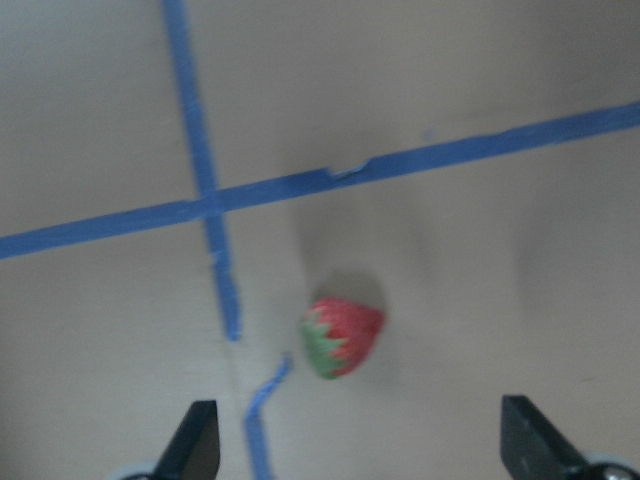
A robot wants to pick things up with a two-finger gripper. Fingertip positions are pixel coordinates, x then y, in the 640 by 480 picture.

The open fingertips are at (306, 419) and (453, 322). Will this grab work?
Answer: No

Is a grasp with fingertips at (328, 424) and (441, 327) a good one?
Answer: No

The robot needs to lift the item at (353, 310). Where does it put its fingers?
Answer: [[281, 317], [405, 333]]

